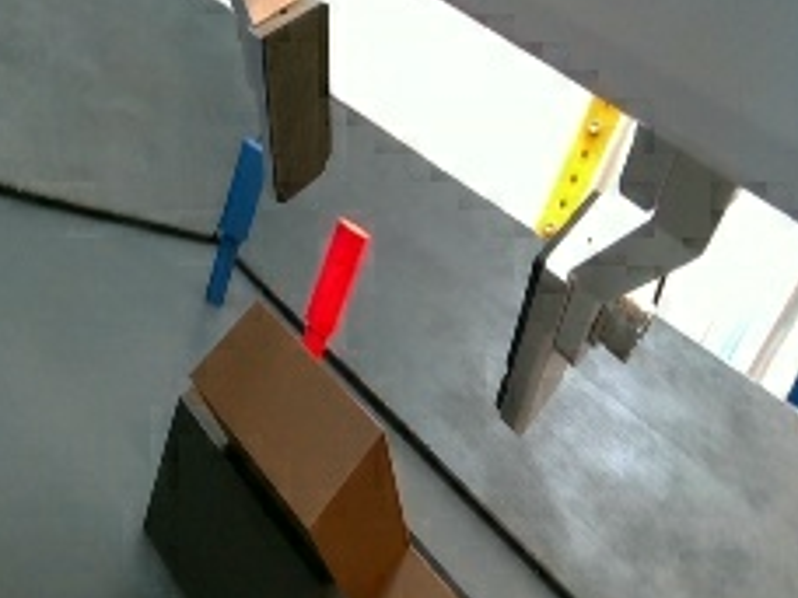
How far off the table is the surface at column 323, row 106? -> 145 mm
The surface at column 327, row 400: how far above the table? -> 90 mm
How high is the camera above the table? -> 149 mm
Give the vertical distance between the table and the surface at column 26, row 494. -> 0 mm
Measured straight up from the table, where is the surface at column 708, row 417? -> 115 mm
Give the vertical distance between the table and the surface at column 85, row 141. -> 39 mm
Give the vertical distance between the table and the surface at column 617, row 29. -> 167 mm
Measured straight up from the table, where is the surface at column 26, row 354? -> 0 mm
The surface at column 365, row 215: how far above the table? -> 85 mm
